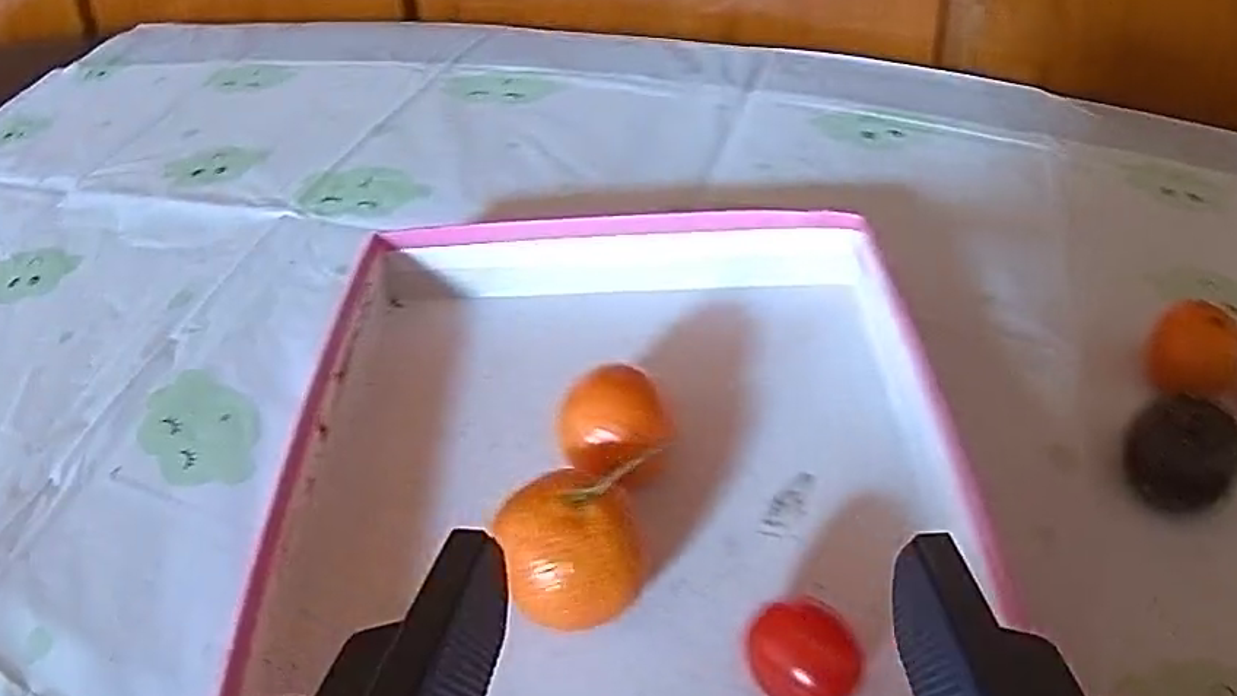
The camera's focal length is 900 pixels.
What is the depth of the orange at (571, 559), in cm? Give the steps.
Real size ≈ 3.9 cm
Edges: (548, 474), (590, 624)
Apparent size = √((590 − 548)² + (624 − 474)²) = 156 px
Depth = focal length × real size ÷ apparent size = 900 × 3.9 ÷ 156 = 22.5 cm
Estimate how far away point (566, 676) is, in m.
0.213
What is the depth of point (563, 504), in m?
0.213
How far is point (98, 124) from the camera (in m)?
0.483
